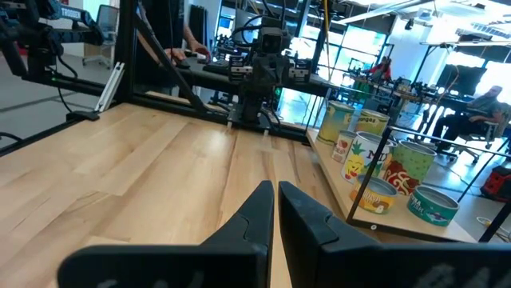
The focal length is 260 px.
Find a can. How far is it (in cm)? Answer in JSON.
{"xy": [432, 205], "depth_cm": 39.1}
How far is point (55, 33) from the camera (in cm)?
68.7
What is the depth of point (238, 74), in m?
0.578
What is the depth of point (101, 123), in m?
0.568
